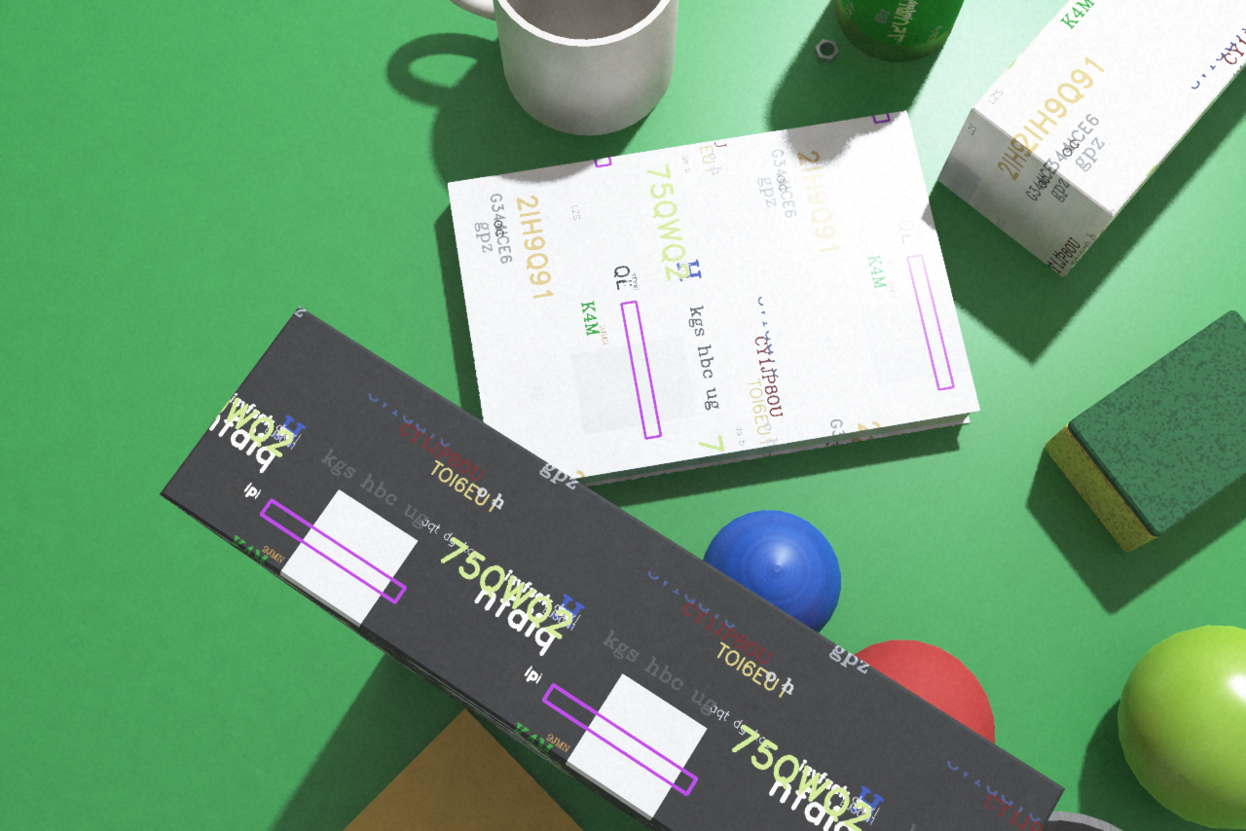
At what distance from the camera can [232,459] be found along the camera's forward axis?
1.043 ft

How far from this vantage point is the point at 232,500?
316 mm

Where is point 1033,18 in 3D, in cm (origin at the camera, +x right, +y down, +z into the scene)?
(19.3, -18.7, 69.3)

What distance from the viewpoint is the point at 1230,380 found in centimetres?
60.3

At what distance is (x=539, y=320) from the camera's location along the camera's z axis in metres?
0.632

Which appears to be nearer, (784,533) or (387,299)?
(784,533)

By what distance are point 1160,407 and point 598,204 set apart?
251 mm

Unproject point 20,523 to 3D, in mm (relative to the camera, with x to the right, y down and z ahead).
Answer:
(-257, 46, 629)

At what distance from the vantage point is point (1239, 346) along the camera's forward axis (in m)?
0.606

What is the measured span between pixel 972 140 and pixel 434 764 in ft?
1.125

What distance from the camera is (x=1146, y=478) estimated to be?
592 mm

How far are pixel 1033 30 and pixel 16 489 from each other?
1.655 ft

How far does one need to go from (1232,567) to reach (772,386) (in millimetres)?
209

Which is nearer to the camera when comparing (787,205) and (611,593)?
(611,593)

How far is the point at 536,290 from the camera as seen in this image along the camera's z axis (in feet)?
2.085

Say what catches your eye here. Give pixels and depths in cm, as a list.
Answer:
- box [572,614]: 30.9 cm
- nut [825,57]: 68.2 cm

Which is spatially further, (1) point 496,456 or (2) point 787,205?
(2) point 787,205

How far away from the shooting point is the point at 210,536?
0.627 meters
